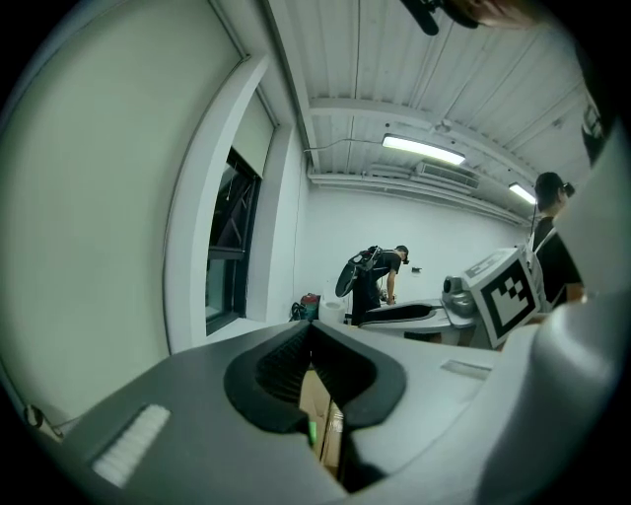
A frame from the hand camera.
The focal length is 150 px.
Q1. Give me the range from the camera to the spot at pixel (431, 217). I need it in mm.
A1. 2618 millimeters

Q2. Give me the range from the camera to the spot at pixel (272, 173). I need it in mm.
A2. 1403 millimeters

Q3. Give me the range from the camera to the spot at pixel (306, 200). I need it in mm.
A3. 2636 millimeters

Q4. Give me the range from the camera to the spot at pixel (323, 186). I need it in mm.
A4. 2841 millimeters

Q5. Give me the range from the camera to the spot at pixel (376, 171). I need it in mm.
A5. 2330 millimeters

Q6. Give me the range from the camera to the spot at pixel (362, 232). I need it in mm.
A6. 2766 millimeters

